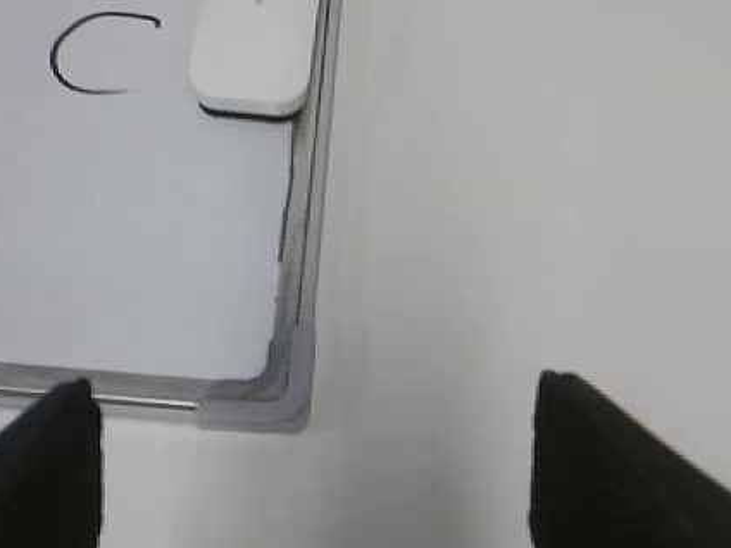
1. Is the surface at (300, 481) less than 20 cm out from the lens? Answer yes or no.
no
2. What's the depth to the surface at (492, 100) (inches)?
approx. 19.1 in
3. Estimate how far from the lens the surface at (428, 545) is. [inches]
approx. 14.5 in
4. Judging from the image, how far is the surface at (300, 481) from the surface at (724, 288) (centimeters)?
approx. 23.5 cm
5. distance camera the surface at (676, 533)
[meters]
approx. 0.084 m
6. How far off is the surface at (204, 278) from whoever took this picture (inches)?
approx. 15.9 in
